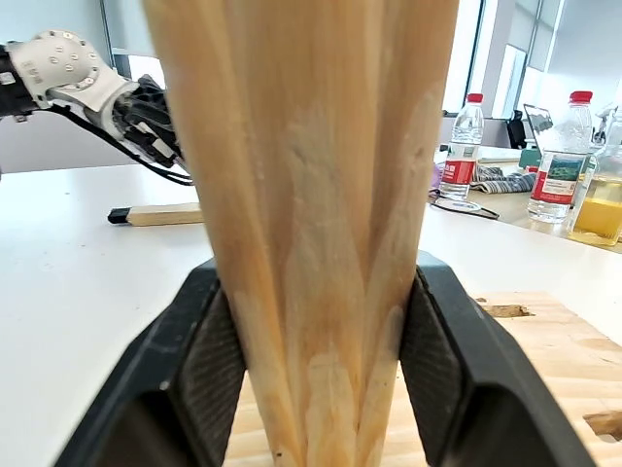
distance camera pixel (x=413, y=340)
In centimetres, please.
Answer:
about 7.0 cm
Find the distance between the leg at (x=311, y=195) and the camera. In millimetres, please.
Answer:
about 55 mm
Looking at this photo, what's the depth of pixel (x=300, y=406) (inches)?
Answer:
about 3.2 in
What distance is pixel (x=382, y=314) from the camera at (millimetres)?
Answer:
about 68 mm
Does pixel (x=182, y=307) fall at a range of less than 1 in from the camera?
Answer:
no
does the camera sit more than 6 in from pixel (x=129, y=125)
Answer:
yes
